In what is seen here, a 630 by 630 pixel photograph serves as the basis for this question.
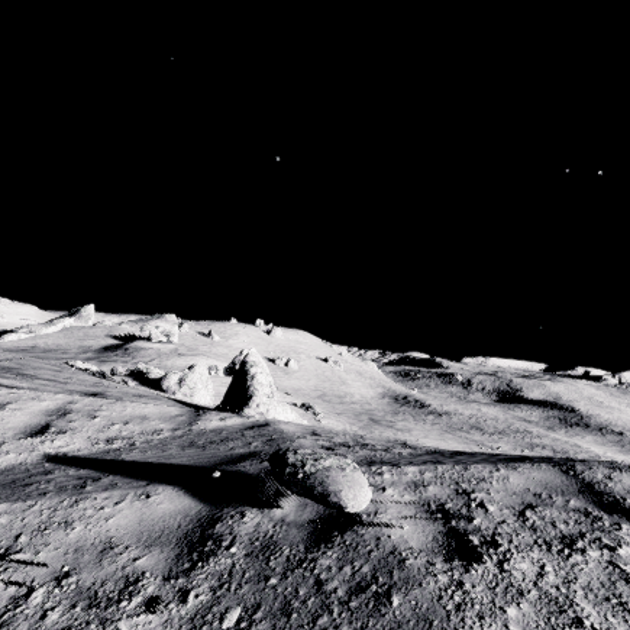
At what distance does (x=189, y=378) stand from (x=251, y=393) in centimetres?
1535

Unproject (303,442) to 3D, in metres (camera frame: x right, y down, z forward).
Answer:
(-0.17, 1.86, 6.38)

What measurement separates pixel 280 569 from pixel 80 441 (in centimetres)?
429

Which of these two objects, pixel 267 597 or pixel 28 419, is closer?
pixel 267 597

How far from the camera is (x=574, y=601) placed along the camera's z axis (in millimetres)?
3032

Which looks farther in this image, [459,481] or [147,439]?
[147,439]

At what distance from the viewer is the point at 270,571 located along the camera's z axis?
3356 millimetres

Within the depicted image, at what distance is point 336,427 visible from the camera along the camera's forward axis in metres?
33.0

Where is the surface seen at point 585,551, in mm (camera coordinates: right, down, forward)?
(2219, 1976, 3712)

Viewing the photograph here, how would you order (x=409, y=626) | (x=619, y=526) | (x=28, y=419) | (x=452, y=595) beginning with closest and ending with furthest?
1. (x=409, y=626)
2. (x=452, y=595)
3. (x=619, y=526)
4. (x=28, y=419)

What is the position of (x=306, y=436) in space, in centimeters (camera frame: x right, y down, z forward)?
(-15, 196, 703)

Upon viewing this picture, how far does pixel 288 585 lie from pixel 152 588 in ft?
3.27

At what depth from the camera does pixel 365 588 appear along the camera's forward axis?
308 cm

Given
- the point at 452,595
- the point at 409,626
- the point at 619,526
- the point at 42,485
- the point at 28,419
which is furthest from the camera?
the point at 28,419

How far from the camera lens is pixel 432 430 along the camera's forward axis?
7391cm

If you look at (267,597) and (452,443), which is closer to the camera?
(267,597)

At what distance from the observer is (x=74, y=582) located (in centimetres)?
318

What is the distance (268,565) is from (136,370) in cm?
2920

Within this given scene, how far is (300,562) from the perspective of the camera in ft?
11.2

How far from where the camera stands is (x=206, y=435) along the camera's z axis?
7.18 metres

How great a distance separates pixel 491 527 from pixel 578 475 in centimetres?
214

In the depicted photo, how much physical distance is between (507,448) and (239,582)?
76.3m

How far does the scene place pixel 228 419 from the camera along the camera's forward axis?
324 inches
